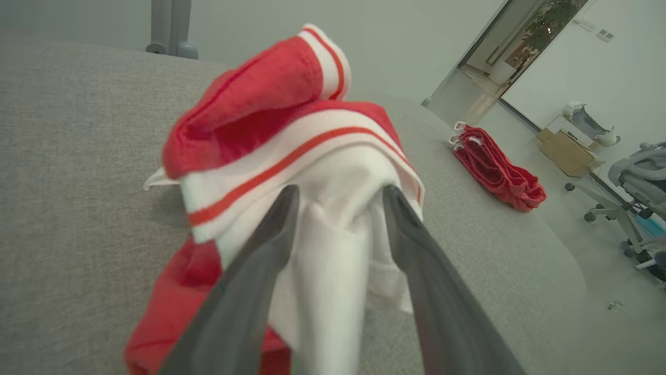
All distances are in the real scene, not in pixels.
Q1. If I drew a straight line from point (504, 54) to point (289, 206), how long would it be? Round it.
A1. Estimated: 4.5 m.

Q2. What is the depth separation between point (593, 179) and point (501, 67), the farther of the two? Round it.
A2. Around 1.2 m, I think.

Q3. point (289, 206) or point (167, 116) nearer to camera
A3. Looks like point (289, 206).

